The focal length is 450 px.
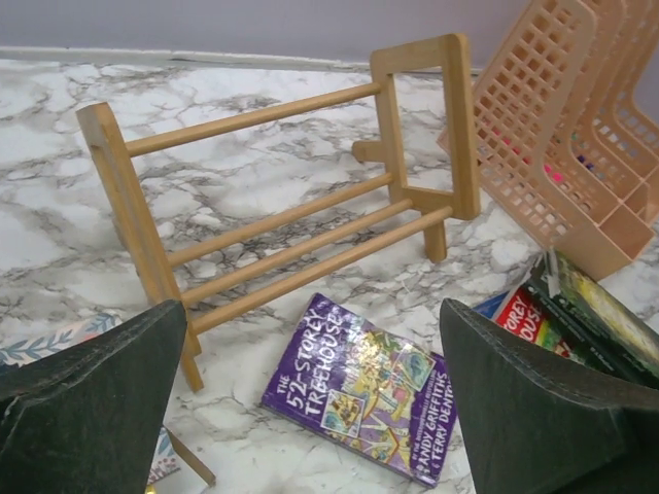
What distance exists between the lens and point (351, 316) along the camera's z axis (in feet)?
1.63

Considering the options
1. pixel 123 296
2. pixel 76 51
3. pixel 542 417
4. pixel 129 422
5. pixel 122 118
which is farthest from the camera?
pixel 76 51

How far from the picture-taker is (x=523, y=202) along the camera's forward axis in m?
0.66

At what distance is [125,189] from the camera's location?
1.022ft

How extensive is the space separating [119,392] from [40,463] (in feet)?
0.09

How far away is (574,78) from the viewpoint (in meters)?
0.53

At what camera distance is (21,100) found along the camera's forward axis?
0.57 metres

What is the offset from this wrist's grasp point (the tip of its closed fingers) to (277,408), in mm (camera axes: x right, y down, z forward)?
(-45, 138, 288)

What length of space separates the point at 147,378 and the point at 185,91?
0.61m

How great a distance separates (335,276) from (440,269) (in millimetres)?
150

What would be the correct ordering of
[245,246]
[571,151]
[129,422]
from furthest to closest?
1. [571,151]
2. [245,246]
3. [129,422]

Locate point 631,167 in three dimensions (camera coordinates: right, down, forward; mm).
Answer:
(508, -134, 741)

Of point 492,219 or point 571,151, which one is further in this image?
point 571,151

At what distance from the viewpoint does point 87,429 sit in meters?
0.09

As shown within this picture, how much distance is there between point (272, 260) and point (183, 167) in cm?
19.4

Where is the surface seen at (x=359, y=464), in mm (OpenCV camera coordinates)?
(31, 222, 449)

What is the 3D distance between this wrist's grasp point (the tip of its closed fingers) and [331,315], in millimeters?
347

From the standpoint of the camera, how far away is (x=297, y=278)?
43.1cm

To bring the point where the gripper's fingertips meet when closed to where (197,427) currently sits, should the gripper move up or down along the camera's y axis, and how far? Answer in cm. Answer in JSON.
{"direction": "down", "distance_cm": 15.5}

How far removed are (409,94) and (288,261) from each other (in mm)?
409

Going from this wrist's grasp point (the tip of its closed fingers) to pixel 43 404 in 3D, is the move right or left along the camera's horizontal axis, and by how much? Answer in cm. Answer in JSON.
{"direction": "left", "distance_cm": 4.2}

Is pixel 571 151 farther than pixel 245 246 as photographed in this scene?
Yes

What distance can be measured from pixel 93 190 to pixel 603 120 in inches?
31.37

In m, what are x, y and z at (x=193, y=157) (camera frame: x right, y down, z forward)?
(-0.180, -0.117, 0.590)

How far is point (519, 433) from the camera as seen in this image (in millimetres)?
87

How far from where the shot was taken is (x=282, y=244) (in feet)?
1.83
